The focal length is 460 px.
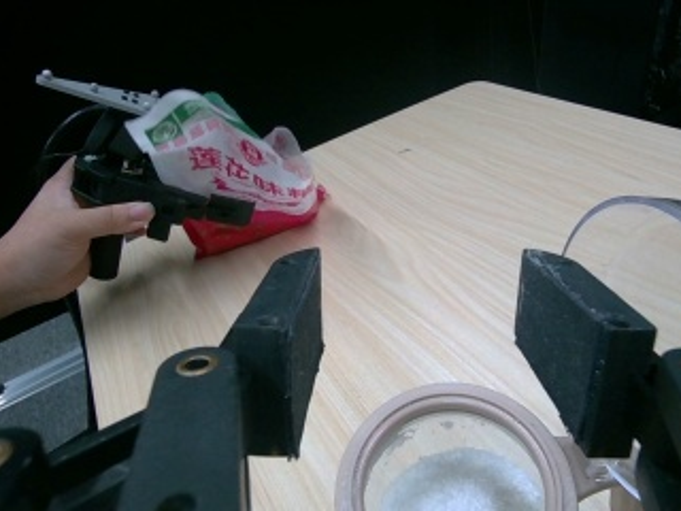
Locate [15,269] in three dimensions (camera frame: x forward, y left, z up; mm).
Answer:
(361, 238, -10)

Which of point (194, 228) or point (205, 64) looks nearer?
point (194, 228)

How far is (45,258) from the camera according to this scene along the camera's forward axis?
1.187 feet

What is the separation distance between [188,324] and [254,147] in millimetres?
156

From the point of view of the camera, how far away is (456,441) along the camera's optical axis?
180 mm

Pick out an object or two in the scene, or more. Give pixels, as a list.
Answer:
- glass jar (456, 456)

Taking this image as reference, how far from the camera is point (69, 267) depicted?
0.373m

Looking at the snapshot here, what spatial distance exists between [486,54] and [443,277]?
1.428 m

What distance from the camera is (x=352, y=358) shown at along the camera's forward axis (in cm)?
32.2

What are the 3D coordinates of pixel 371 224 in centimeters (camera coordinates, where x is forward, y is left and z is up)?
(44.6, -3.1, 3.0)

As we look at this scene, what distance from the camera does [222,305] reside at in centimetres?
40.1

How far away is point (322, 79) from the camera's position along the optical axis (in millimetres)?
1242

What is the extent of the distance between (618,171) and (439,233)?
190 millimetres

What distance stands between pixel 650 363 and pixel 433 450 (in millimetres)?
129

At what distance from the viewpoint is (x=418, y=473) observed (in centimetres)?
17.7

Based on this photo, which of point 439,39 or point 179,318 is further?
point 439,39

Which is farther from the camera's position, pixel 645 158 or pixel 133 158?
pixel 645 158

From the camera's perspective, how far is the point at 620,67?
134.5 centimetres
